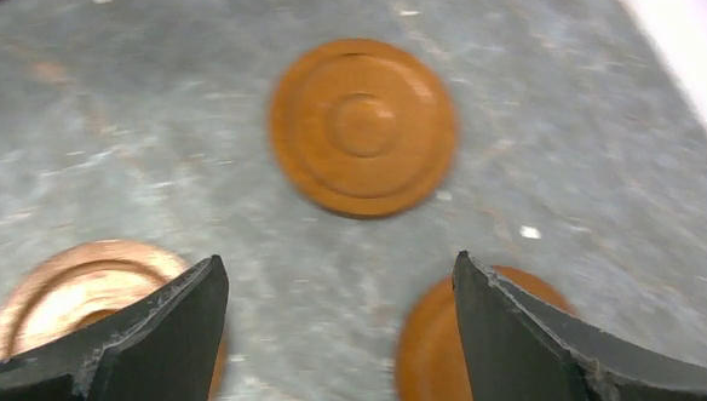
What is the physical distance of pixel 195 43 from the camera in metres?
0.310

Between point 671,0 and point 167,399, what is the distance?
1.273ft

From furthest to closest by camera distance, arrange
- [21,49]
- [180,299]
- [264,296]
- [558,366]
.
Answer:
1. [21,49]
2. [264,296]
3. [180,299]
4. [558,366]

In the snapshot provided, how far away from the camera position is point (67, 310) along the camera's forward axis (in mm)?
257

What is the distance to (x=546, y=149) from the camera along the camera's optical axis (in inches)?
12.73

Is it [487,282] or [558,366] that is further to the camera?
[487,282]

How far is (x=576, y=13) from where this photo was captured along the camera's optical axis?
356 mm

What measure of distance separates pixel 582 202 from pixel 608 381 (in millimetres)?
274

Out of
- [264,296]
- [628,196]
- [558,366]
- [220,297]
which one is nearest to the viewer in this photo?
[558,366]

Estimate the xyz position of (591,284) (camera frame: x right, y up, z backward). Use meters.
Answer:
(0.137, -0.048, -0.302)

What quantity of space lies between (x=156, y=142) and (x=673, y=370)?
0.272m

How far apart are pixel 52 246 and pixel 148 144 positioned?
0.072m

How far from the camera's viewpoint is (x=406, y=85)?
1.022ft

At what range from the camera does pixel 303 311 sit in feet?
0.899

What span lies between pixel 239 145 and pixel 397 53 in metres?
0.109

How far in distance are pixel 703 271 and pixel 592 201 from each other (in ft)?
0.257

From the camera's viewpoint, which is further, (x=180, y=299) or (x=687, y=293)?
(x=687, y=293)

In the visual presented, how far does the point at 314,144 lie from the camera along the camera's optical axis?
11.52 inches

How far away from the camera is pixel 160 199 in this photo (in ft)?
0.920

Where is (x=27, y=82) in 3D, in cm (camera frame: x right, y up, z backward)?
(-18.2, 6.6, -28.9)

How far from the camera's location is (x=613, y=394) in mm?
62

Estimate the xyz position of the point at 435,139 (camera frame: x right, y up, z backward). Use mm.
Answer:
(47, 35, -305)

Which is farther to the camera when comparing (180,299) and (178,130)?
(178,130)
